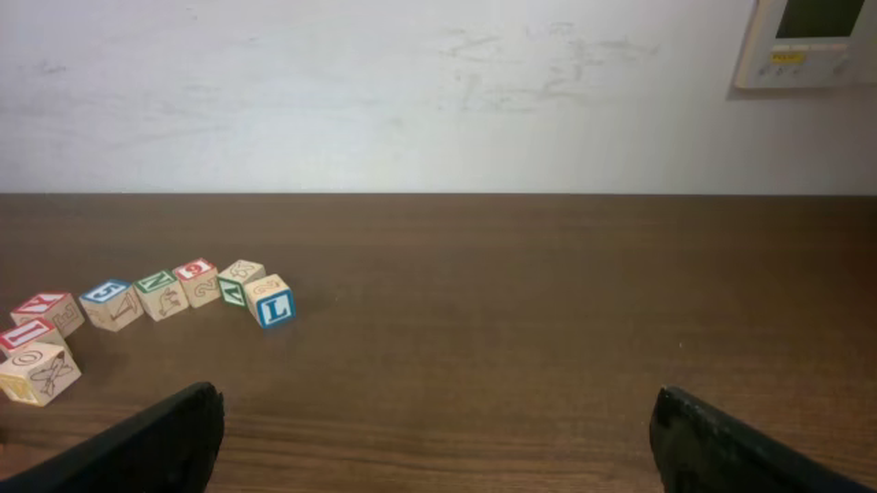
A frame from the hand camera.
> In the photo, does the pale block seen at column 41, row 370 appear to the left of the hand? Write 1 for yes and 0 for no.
1
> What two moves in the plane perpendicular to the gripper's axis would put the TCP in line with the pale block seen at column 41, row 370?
Left 10.9 inches, down 5.4 inches.
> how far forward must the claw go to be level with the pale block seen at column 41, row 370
Roughly 6.7 inches.
